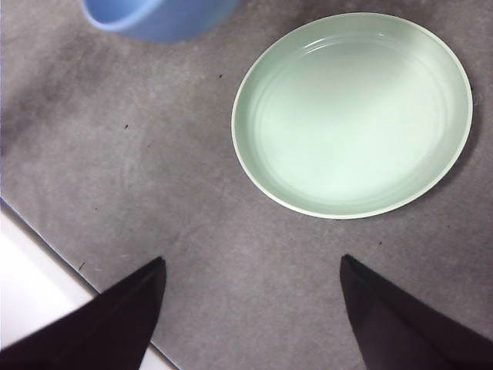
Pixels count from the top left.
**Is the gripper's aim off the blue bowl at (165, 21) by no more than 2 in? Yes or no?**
No

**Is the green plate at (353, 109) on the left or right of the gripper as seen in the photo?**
That's right.

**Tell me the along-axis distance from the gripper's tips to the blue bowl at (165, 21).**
Around 5.6 in forward.

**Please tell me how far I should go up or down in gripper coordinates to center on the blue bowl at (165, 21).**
Move the gripper 3.5 in up.

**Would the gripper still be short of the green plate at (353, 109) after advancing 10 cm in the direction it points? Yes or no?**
Yes

